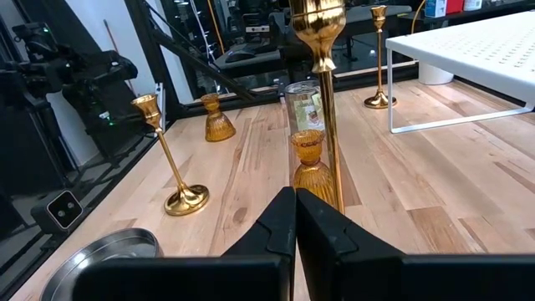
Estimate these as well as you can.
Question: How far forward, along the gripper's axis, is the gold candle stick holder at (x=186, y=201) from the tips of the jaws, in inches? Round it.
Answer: approx. 10 in

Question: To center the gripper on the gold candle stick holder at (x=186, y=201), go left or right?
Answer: left

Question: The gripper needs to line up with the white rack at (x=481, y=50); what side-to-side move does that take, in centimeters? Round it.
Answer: 19 cm right

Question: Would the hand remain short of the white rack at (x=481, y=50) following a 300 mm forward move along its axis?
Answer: no

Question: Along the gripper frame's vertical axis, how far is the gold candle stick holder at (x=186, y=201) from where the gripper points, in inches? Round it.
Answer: 6 in down

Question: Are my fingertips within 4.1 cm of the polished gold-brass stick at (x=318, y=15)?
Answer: no

